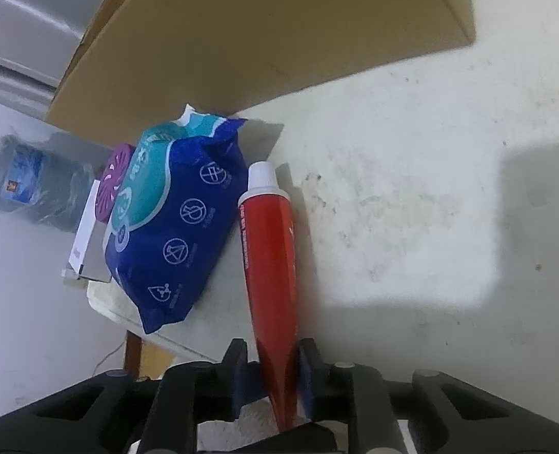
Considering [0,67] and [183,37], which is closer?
[183,37]

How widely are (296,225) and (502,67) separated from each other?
12.9 cm

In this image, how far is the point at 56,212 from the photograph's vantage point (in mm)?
1075

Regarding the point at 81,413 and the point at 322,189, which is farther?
the point at 322,189

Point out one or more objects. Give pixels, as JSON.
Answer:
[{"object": "water jug", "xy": [30, 183]}]

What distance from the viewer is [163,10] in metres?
0.17

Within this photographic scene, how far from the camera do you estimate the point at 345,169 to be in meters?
0.19

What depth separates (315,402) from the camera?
92 mm

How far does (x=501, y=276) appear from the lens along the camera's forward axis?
119mm

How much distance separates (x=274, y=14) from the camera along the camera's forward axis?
0.16 meters

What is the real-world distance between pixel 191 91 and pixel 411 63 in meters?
0.15

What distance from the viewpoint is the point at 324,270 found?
0.18 m

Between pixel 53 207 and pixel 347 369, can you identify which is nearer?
pixel 347 369

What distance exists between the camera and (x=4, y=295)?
3.440ft

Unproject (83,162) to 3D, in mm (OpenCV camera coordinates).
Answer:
(-632, -217, 1130)

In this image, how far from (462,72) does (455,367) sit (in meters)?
0.13

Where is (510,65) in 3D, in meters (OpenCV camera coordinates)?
(0.098, -0.071, 0.134)

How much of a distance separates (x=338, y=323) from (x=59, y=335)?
1360 mm
